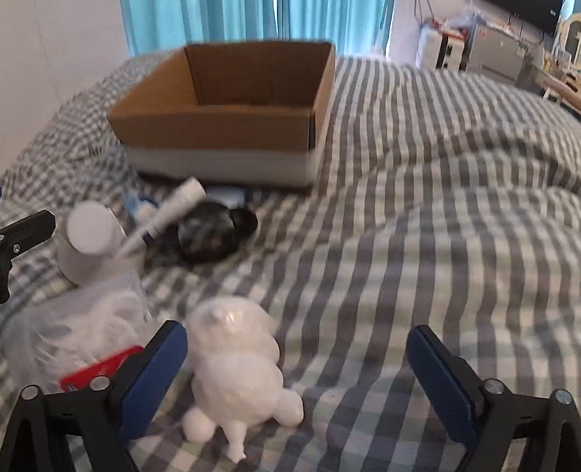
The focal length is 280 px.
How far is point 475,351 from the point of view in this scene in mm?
101

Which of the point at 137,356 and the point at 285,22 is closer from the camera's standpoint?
the point at 137,356

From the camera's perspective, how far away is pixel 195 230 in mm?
256

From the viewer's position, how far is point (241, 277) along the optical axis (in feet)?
0.598

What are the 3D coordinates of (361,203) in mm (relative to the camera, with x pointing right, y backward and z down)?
(64, -252, -29)

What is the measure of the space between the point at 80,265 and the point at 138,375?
6.05 inches

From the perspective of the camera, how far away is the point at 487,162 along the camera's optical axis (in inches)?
8.56

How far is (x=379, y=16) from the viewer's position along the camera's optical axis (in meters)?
1.680

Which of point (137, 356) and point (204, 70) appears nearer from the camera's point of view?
point (137, 356)

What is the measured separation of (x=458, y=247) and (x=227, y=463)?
6.33 inches

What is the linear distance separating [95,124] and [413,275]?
1.806ft

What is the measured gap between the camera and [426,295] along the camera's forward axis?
0.434 feet

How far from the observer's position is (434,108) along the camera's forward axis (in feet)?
1.093

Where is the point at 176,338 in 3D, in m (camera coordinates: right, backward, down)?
(-0.042, -0.093, 0.037)

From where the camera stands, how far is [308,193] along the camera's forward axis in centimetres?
29.4

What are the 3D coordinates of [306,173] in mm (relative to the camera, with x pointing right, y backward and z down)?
(15, -267, -59)

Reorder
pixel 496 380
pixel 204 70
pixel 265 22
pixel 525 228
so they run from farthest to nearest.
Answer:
pixel 265 22
pixel 204 70
pixel 525 228
pixel 496 380

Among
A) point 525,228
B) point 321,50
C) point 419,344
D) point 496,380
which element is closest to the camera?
point 496,380

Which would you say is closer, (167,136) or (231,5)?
(167,136)

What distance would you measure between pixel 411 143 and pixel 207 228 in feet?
0.774

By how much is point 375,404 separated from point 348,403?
1.1cm

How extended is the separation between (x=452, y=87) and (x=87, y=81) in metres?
0.968

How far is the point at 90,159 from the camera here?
35.4 cm
